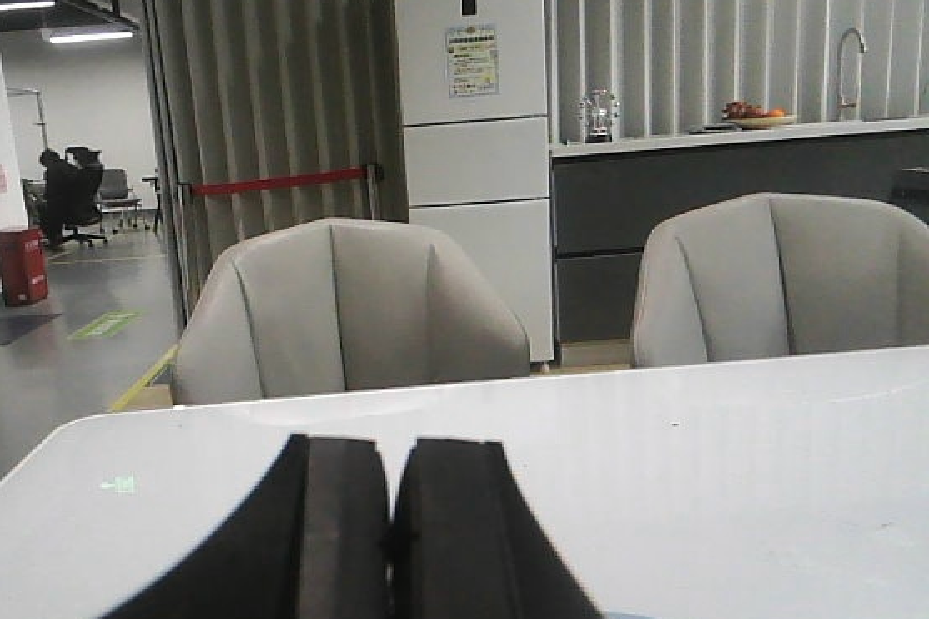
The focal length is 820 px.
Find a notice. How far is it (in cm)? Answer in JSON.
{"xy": [471, 42], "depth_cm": 321.2}
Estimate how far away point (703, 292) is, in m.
1.104
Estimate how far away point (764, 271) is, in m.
1.129
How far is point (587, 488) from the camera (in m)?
0.645
